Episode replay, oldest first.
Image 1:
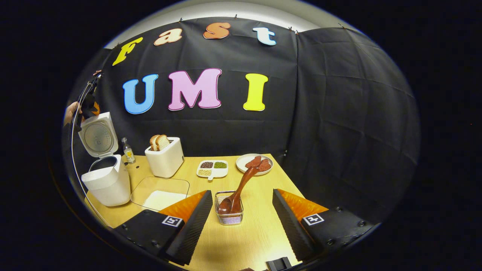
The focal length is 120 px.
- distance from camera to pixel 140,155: 0.692 metres
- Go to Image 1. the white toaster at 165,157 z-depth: 0.466 metres
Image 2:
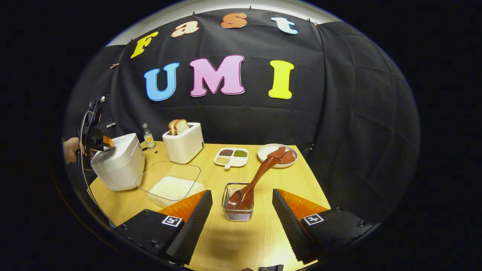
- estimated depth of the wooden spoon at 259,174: 0.287 metres
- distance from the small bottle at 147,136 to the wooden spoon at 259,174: 0.742 metres
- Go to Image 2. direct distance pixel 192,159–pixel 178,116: 0.392 metres
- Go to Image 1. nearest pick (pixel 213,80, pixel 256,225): pixel 256,225
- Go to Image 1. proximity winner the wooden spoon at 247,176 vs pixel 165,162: the wooden spoon at 247,176
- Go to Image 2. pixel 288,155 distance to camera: 0.550 metres
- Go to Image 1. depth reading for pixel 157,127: 0.686 metres
